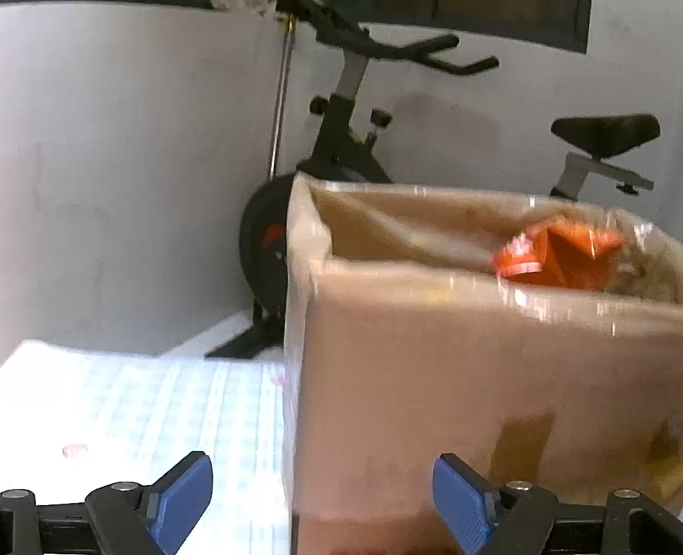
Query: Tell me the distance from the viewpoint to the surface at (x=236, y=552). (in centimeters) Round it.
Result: 30 cm
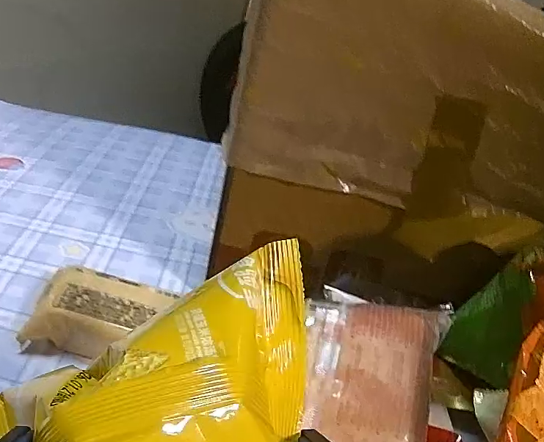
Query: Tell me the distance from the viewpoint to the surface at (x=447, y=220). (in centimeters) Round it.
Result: 29 cm
